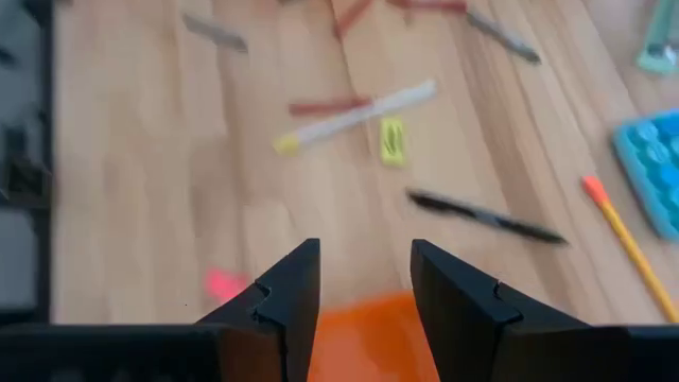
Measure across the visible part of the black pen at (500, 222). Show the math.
Physical size ≈ 14.2 cm
Edges: (408, 194), (565, 243)
Size in pixels = √((565 − 408)² + (243 − 194)²) = 164 px
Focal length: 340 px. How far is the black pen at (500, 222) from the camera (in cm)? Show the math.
Distance = focal length × physical size ÷ size in pixels = 340 × 14.2 ÷ 164 = 29.4 cm
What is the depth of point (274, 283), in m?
0.073
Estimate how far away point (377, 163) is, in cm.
33.6
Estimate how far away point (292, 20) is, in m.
0.386
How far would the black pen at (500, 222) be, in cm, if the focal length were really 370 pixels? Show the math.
Distance = focal length × physical size ÷ size in pixels = 370 × 14.2 ÷ 164 = 32.0 cm
